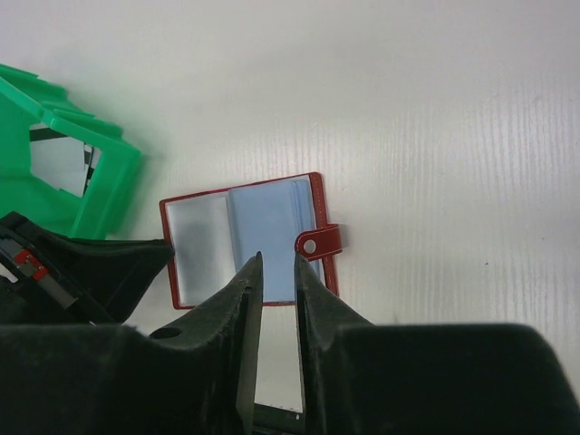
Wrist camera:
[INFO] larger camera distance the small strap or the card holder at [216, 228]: card holder
